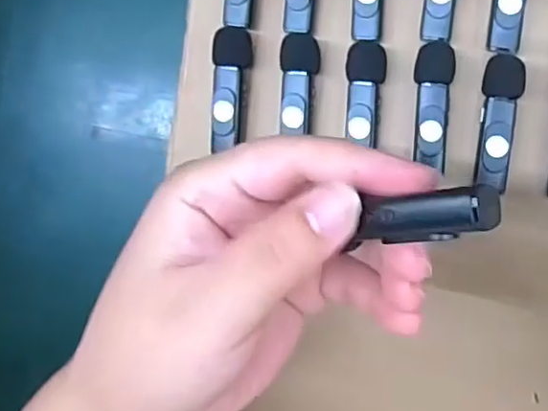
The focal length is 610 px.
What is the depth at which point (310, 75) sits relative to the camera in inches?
11.86

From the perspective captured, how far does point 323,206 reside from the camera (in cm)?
17.0

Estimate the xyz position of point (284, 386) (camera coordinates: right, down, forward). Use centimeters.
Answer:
(0.7, 9.0, 31.7)

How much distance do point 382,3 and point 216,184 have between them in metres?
0.155

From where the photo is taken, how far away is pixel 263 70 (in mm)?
320

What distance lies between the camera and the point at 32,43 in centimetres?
37.0

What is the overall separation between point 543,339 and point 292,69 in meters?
0.181

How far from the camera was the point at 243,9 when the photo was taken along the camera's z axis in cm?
30.8

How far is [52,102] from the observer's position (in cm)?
37.7

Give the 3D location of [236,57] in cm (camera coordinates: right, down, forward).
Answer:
(-1.8, -7.6, 31.3)

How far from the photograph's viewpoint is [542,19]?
0.275 meters

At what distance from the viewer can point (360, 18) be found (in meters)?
0.289

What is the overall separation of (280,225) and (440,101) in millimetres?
145

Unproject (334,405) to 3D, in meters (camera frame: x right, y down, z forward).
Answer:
(0.033, 0.101, 0.318)

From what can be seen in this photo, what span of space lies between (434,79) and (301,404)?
175 mm

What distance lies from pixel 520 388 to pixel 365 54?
180 mm

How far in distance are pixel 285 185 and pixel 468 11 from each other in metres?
0.165

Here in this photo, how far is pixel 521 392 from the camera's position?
291mm
